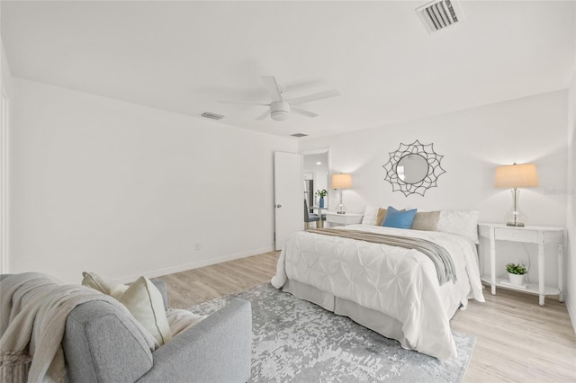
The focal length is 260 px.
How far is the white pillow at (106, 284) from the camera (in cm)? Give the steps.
Edge pixels: (82, 272), (126, 289)
Actual size ≈ 24.5 cm
Apparent size = √((126 - 82)² + (289 - 272)²) = 47 px
Depth = focal length × actual size / apparent size = 260 × 24.5 / 47 = 135.5 cm
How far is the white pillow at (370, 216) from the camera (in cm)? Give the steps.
Edge pixels: (369, 205), (369, 225)
Actual size ≈ 32.7 cm
Apparent size = 225 - 205 = 20 px
Depth = focal length × actual size / apparent size = 260 × 32.7 / 20 = 425.1 cm
